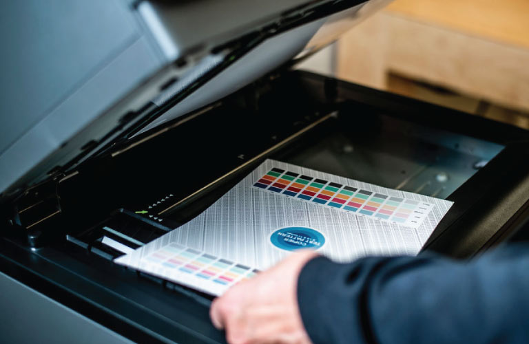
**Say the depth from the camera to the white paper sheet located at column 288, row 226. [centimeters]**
Roughly 90.3 centimeters from the viewpoint.

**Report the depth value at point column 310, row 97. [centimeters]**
Point column 310, row 97 sits about 119.5 centimeters away.

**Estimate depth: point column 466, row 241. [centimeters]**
87.0 centimeters or so.

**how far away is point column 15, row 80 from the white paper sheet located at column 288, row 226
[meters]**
About 0.299 meters.

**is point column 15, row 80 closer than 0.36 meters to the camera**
No.

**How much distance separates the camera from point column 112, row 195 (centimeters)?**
About 93.7 centimeters.

